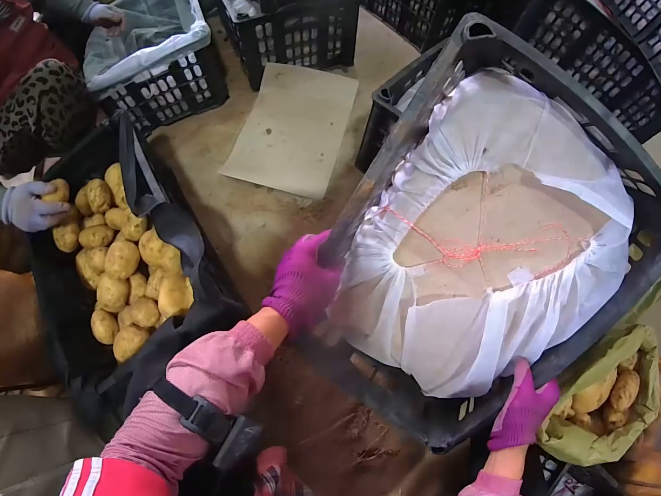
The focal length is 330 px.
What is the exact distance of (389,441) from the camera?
0.660m

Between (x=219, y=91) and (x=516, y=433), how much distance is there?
1019 mm

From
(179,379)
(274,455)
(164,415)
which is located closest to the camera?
(164,415)

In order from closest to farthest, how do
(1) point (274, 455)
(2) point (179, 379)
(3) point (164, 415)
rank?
(3) point (164, 415)
(2) point (179, 379)
(1) point (274, 455)

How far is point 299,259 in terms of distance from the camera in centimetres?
39.4

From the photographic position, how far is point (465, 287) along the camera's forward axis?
1.219ft

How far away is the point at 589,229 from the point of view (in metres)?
0.301

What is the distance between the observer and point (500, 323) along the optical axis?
34.7 cm

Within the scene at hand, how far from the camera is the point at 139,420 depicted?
0.833ft

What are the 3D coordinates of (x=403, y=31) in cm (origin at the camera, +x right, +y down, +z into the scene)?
(26.3, -78.5, 98.3)

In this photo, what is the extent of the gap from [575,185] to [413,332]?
0.889ft

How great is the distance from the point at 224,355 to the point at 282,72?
2.690 ft

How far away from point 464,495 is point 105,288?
2.308 ft

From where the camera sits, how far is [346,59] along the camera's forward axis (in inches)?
35.58

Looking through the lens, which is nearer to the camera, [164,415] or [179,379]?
[164,415]

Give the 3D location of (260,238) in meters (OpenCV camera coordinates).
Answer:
(-0.165, -0.023, 0.783)

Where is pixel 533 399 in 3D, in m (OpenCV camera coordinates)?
(0.246, 0.170, 0.311)

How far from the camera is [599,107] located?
0.223m

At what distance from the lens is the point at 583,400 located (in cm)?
38.1

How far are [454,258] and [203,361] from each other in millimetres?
298

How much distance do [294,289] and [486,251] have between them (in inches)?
8.84

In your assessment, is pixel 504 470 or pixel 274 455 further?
pixel 274 455
